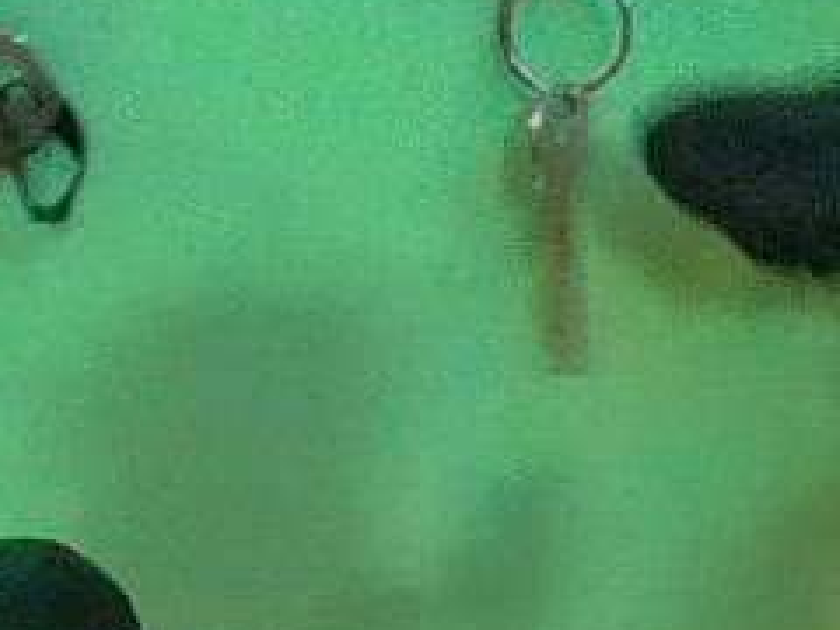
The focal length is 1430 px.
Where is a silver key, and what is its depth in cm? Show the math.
Position in the image: (565, 110)
Opposite edges: (556, 92), (556, 369)
Span in the image = 369 - 92 = 277 px
Real span: about 5.6 cm
Distance from the camera = focal length * real span / span in the image = 1430 * 5.6 / 277 = 28.9 cm
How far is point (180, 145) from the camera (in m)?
0.26
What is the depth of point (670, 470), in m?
0.31
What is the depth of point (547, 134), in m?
0.27
